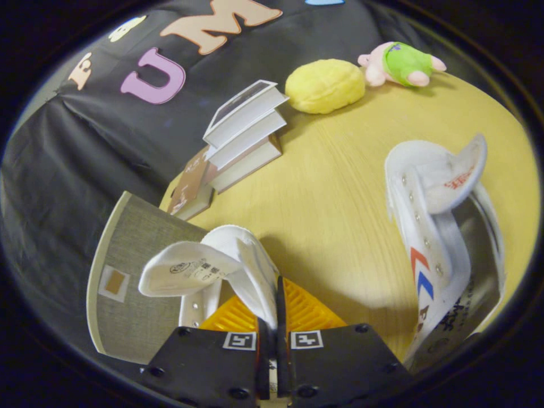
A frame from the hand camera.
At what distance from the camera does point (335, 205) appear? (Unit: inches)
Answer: 7.9 in
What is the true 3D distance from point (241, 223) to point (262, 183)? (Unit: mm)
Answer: 86 mm
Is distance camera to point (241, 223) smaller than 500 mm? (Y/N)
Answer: Y
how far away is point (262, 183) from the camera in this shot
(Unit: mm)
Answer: 314 mm
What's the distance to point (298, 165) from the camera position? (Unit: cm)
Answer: 28.1 cm
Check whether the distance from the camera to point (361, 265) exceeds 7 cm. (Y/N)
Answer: Y
